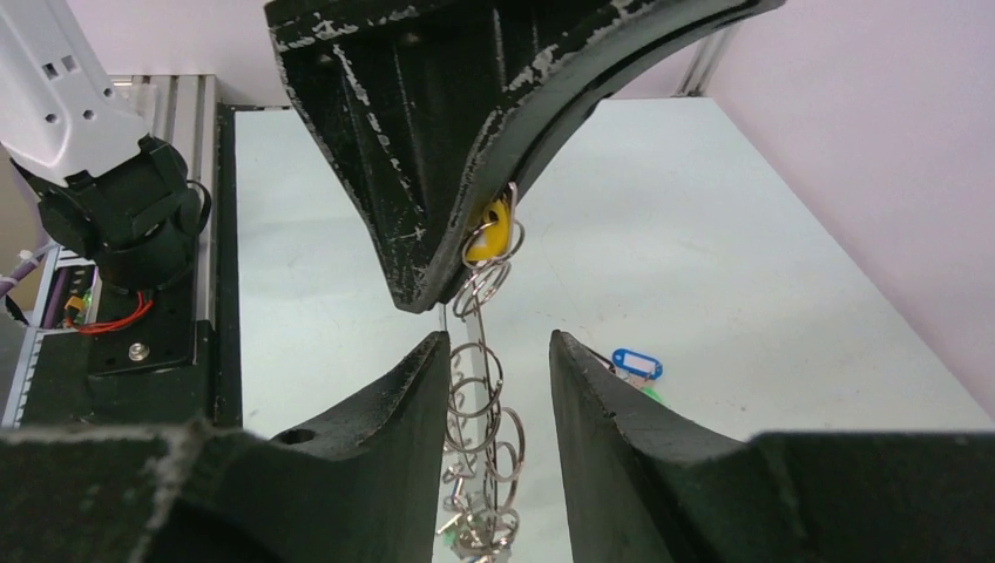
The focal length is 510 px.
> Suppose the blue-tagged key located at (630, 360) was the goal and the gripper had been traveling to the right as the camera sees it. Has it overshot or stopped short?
Stopped short.
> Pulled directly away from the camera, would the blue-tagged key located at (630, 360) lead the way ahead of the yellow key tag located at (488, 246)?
Yes.
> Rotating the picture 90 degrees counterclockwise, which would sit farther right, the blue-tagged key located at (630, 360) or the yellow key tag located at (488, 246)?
The blue-tagged key.
